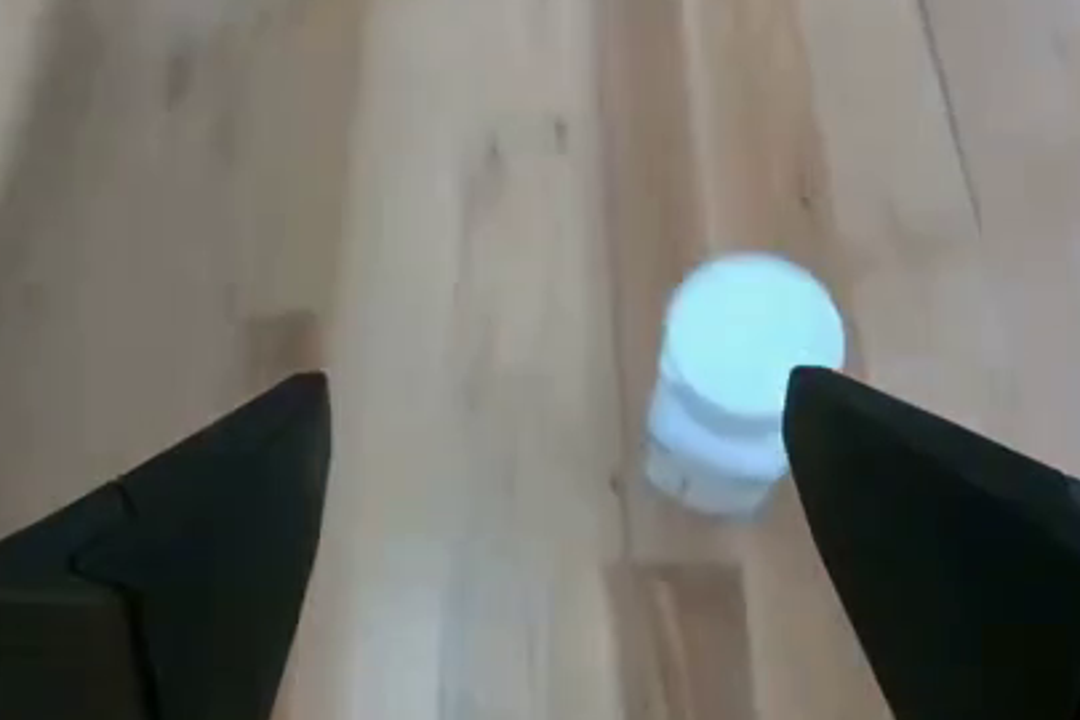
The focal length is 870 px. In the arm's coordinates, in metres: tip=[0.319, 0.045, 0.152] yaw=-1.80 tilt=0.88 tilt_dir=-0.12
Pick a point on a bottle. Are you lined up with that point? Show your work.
Bottle: pixel (742, 406)
Going straight down, the gripper lands at: (595, 605)
Offset right in the picture: about 0.036 m
Offset up in the picture: about 0.028 m
Picture right, in the arm's axes = (cos(yaw), sin(yaw)) = (cos(-1.80), sin(-1.80)) = (-0.227, -0.974)
Picture up, in the arm's axes = (-sin(yaw), cos(yaw)) = (0.974, -0.227)
Move = offset right * picture right + offset up * picture up = 0.036 * (-0.227, -0.974) + 0.028 * (0.974, -0.227) = (0.019, -0.041) m
Target = tip + move = (0.319, 0.045) + (0.019, -0.041) = (0.338, 0.004) m
Length of the move = sqrt(0.019^2 + (-0.041)^2) = 0.045 m
Lined up (within 0.02 m)? 0.045 >= 0.02, so no
